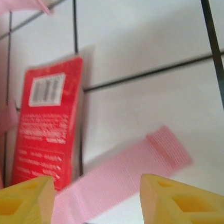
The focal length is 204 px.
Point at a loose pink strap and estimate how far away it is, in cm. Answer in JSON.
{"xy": [133, 165], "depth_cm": 13.1}
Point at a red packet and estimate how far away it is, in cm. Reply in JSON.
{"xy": [49, 124], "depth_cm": 16.7}
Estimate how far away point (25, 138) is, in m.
0.18
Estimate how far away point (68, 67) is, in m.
0.17
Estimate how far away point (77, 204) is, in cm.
14.4
